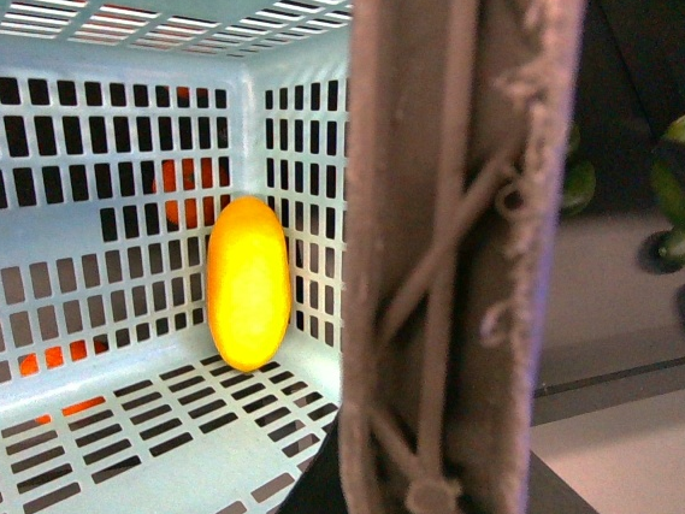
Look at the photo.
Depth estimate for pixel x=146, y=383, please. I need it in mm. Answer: 311 mm, roughly.
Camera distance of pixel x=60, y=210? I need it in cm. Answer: Looks like 27.1 cm.
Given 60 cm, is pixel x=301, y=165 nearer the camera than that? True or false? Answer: true
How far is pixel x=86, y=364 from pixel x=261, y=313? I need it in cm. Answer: roughly 11.1 cm
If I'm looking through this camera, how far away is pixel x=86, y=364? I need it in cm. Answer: Estimated at 29.7 cm.
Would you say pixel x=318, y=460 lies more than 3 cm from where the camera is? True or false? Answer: true
